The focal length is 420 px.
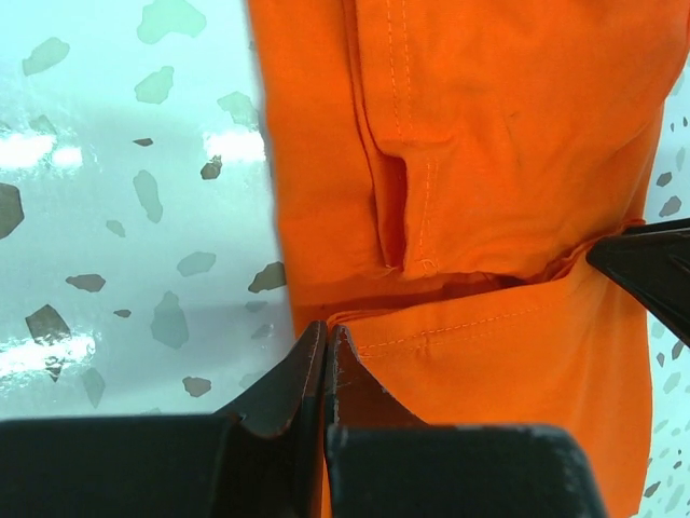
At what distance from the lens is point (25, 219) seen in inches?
5.19

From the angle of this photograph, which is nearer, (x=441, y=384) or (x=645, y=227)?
(x=441, y=384)

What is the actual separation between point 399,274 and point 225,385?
8.5 centimetres

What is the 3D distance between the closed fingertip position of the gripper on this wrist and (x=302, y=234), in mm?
40

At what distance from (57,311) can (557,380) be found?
22.1 centimetres

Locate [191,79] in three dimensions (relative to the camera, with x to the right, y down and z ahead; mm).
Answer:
(-55, -62, 142)

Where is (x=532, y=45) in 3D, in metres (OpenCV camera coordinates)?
(0.080, -0.096, 0.185)

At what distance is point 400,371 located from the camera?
6.68 inches

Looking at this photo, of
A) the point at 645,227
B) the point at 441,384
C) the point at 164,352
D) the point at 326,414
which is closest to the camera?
the point at 326,414

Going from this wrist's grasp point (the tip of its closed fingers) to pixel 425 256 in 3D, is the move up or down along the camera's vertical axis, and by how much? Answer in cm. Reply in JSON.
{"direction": "up", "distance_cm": 2.7}

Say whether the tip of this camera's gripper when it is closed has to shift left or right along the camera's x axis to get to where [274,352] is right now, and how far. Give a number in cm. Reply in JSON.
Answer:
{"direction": "left", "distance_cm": 2.4}

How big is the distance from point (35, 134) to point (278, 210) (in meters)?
0.080

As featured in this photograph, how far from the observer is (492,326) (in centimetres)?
18.1

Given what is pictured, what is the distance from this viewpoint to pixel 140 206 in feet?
0.472

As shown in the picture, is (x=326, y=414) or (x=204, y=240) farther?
(x=204, y=240)

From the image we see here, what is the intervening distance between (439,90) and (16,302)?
16.8 centimetres

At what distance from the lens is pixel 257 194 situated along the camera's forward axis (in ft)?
0.521

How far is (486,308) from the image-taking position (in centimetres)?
17.9

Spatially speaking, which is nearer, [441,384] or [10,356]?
[10,356]

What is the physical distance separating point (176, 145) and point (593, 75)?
7.42 inches

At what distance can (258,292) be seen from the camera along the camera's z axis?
6.57 inches

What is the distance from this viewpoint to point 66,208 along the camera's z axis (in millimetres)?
136

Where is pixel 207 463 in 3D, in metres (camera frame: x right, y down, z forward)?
(-0.011, 0.015, 0.031)

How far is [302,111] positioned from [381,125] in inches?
1.22

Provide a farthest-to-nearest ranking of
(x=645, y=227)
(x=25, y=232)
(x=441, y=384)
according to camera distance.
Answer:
1. (x=645, y=227)
2. (x=441, y=384)
3. (x=25, y=232)

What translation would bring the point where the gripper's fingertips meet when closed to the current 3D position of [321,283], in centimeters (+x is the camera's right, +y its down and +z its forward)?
(-0.4, -1.6, 2.2)

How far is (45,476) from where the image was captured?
0.030m
